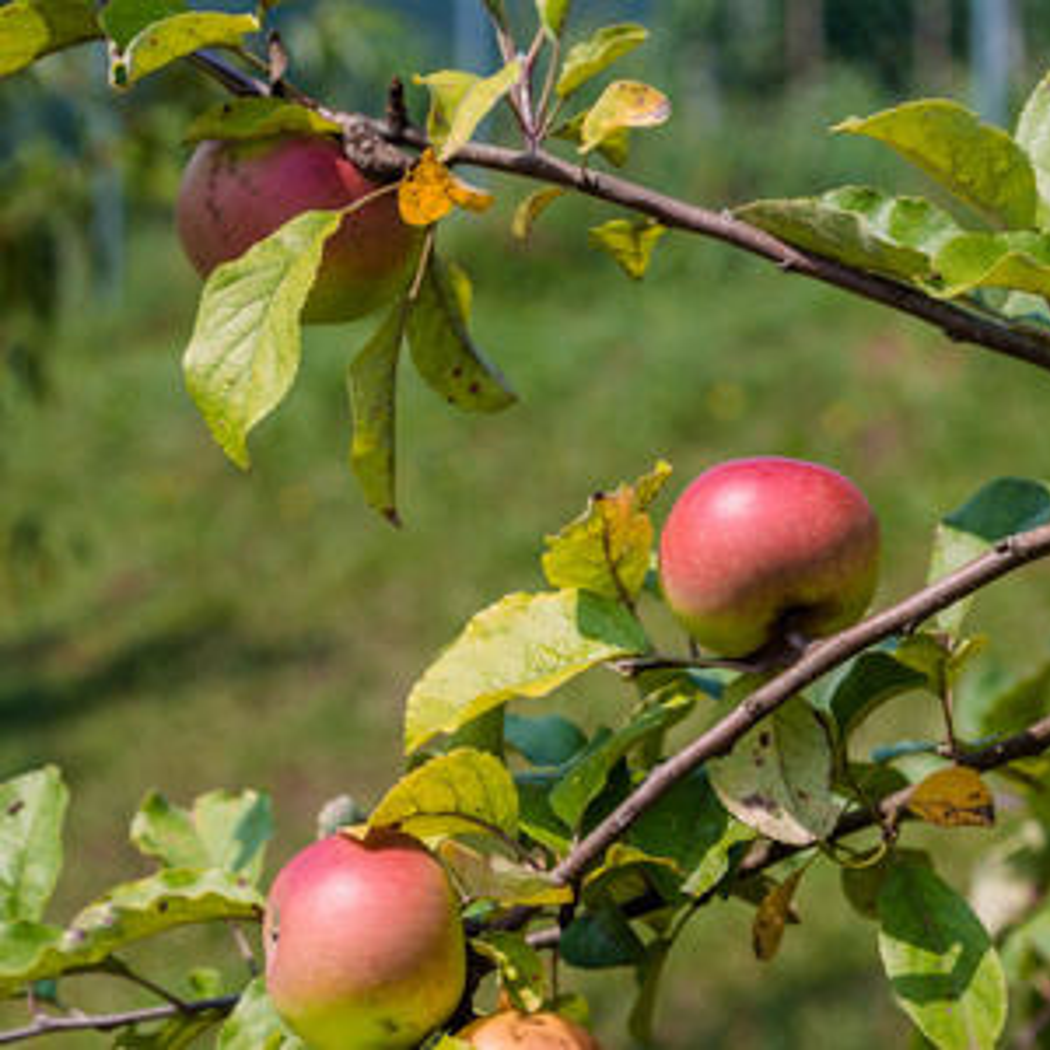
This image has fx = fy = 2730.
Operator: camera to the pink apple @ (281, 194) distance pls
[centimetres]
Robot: 85.1 cm
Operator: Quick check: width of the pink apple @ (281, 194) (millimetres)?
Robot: 78 mm
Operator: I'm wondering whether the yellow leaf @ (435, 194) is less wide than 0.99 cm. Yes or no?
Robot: No
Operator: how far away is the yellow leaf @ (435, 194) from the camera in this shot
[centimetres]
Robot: 81.8 cm
